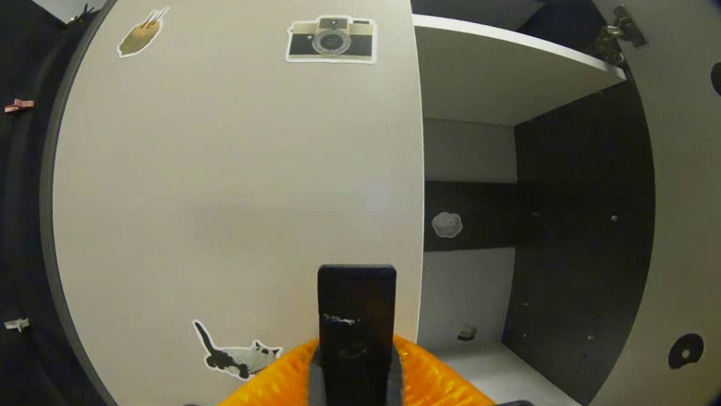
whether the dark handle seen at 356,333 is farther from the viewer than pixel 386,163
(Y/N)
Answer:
N
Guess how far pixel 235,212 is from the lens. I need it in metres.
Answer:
0.137 metres
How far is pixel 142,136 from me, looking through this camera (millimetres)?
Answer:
133 millimetres
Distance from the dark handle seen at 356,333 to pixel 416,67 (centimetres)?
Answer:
14.9 centimetres
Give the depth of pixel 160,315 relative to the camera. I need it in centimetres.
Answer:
13.4 centimetres
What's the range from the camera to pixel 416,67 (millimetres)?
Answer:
143 millimetres
